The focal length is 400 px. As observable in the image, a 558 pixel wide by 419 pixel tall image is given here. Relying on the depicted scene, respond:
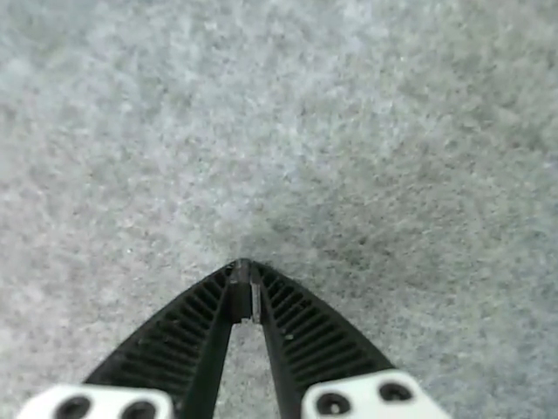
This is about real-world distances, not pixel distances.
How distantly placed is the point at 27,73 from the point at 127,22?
0.029 meters

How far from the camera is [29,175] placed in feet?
0.356

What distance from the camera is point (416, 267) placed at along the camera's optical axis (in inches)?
4.73

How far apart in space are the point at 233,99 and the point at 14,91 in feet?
0.182

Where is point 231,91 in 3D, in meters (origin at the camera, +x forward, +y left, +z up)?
(0.102, 0.010, 0.029)

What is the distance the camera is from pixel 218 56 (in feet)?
0.324

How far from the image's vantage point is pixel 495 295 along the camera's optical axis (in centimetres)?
12.4

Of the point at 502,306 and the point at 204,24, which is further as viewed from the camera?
the point at 502,306

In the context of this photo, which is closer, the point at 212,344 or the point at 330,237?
the point at 212,344

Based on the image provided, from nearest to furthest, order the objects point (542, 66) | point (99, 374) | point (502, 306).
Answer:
1. point (99, 374)
2. point (542, 66)
3. point (502, 306)

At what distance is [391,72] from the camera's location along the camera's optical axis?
101mm

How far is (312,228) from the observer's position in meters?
0.115

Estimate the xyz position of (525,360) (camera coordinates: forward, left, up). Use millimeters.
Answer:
(133, -86, -52)

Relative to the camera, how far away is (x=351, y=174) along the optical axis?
0.110 m

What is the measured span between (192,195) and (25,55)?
5.3cm

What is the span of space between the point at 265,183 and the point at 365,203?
0.029 meters

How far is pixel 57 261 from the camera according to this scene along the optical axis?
4.63 inches

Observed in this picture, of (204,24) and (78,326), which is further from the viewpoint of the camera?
(78,326)

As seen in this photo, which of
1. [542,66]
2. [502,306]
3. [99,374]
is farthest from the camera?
[502,306]

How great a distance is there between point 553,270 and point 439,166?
0.169ft

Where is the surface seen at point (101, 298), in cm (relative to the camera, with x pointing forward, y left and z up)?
(12.2, 5.1, -2.8)

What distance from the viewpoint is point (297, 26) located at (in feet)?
0.317
